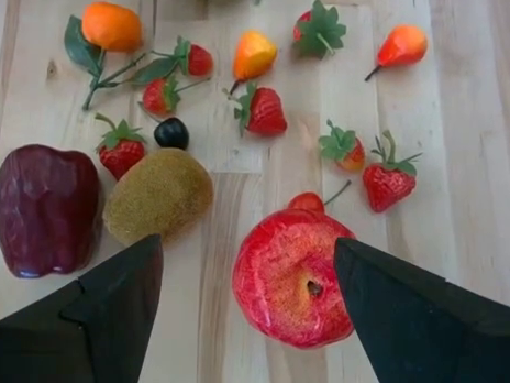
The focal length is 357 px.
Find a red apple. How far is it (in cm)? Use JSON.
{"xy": [290, 278], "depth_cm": 18.3}
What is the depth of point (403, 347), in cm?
7.4
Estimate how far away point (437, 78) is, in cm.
26.8
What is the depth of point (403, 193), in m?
0.23
